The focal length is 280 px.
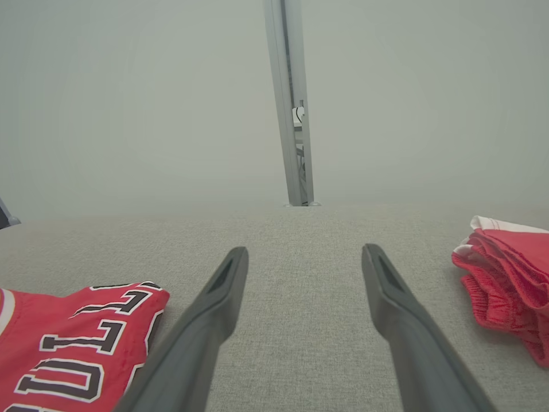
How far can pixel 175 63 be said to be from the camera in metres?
0.714

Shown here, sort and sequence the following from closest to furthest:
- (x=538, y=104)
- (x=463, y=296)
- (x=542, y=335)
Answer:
(x=542, y=335), (x=463, y=296), (x=538, y=104)

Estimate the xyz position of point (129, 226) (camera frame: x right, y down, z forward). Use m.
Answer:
(-0.253, 0.037, 0.519)

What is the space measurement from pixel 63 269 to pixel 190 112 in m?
0.480

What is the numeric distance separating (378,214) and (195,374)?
382 mm

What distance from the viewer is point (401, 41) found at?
0.587 metres

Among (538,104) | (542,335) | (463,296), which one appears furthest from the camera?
(538,104)

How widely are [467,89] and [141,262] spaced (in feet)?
2.298

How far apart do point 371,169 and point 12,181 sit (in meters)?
1.105

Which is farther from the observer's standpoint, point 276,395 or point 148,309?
point 148,309

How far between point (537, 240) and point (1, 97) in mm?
1210

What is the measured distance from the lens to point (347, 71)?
25.07 inches

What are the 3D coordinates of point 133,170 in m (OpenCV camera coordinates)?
(-0.398, -0.099, 0.852)

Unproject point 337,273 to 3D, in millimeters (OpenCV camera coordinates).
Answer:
(66, 72, 292)

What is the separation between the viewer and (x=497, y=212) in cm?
36.9

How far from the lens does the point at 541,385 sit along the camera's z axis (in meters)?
0.162

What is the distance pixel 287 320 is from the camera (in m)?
0.246

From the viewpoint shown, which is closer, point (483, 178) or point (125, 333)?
point (125, 333)

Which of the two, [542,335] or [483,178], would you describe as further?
[483,178]

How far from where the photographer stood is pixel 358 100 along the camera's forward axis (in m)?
0.653

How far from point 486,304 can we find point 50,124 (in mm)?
1063

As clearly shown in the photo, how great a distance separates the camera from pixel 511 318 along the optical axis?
0.183m

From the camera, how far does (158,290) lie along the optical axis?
10.31 inches
